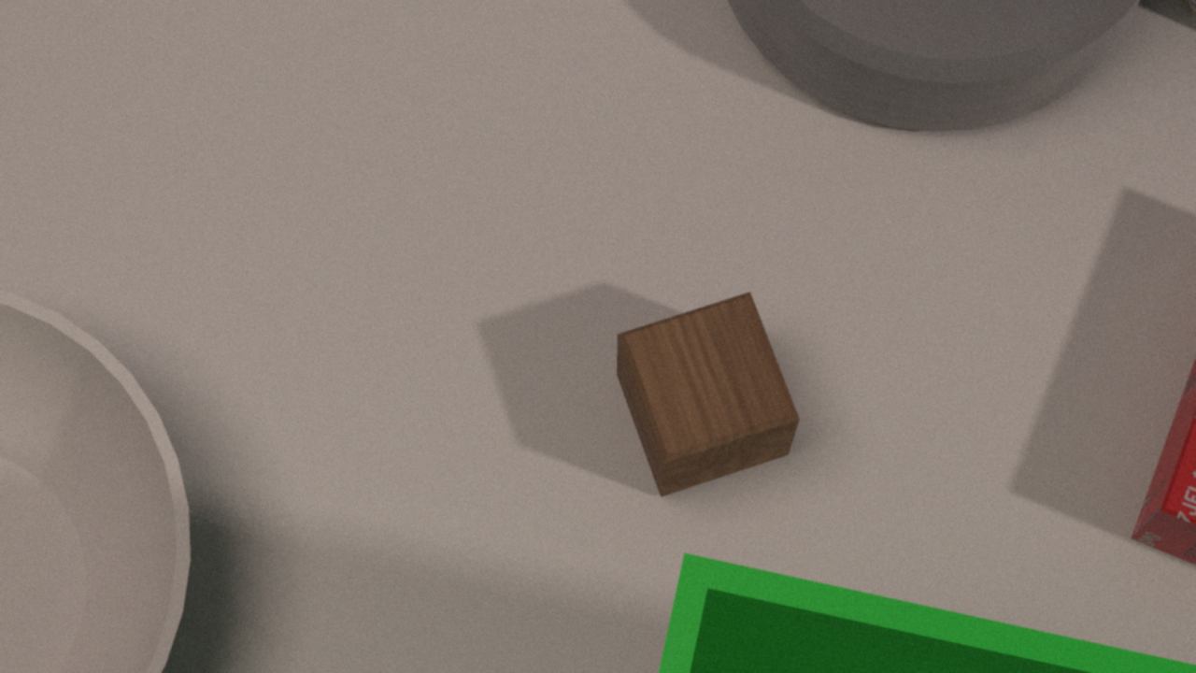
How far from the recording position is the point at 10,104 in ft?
1.676

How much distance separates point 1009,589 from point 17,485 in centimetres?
23.3

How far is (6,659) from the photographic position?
460 millimetres

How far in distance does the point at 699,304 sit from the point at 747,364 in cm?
4.2

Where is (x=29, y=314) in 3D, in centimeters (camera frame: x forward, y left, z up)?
(45.3, 12.8, 0.5)

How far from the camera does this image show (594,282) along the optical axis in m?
0.495

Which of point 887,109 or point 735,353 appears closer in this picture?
point 735,353

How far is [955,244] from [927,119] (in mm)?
32

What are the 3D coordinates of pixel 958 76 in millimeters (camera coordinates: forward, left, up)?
(477, -85, 61)

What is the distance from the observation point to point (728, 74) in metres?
0.513

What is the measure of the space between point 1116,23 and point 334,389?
20.7 cm

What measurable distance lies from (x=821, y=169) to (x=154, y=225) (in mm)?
166

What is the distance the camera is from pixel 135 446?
1.488 ft

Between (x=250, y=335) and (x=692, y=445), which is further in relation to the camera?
(x=250, y=335)

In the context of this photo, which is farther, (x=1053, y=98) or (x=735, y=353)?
(x=1053, y=98)

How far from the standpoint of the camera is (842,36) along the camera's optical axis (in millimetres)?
478

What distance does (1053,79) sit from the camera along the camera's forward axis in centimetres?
49.0

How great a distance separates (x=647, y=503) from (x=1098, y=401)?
0.364 ft

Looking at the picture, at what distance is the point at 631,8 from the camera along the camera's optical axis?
519mm

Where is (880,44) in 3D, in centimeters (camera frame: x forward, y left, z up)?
(47.7, -6.7, 6.9)

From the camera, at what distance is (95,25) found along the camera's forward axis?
0.518 m
